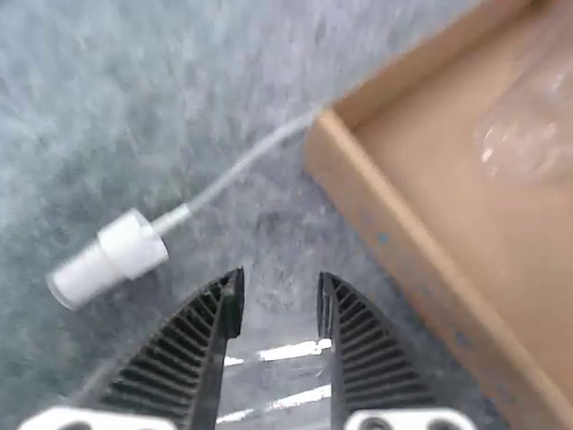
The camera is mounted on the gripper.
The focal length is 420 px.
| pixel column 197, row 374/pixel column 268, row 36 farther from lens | Pixel column 268, row 36 |
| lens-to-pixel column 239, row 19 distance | 24.6 cm |
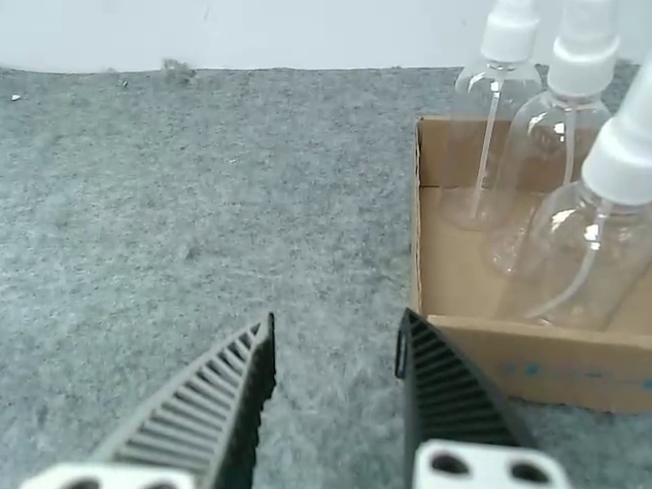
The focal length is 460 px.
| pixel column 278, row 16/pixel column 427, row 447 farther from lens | Pixel column 278, row 16 |
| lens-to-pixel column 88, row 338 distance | 24.5 cm |
